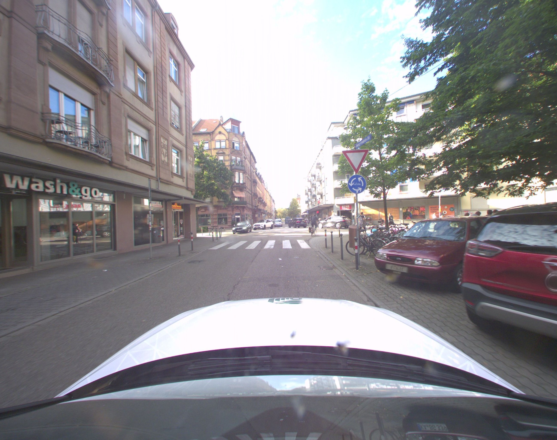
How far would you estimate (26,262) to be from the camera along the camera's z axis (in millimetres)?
6588

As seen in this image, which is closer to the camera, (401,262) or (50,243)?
(401,262)

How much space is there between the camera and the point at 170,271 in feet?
20.8

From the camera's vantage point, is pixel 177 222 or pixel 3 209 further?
pixel 177 222

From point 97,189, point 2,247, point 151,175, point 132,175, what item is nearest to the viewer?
point 2,247

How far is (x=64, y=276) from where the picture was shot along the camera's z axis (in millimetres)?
5915

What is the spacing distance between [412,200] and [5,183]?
1371 inches

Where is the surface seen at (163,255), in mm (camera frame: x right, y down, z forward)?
(-5178, 1600, 9091)

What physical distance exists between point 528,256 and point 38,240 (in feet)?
44.3

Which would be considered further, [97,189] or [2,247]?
[97,189]

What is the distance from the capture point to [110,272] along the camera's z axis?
21.1 feet

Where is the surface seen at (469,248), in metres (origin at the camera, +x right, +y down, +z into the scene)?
(2.30, 0.36, 2.56)

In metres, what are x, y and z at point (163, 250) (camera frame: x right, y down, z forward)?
(-6.14, 1.62, 10.73)

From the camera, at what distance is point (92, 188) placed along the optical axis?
28.1 feet

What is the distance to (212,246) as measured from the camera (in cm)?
1242

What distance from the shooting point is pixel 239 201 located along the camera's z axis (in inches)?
1593

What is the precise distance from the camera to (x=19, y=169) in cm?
581

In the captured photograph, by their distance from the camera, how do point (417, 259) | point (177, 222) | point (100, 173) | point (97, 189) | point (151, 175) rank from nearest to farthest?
point (417, 259), point (97, 189), point (100, 173), point (151, 175), point (177, 222)

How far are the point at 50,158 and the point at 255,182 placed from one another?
48243mm

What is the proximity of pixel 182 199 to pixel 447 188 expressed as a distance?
15.0m

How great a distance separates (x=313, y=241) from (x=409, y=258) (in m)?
9.41

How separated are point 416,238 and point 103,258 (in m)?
11.4

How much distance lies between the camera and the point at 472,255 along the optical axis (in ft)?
8.12
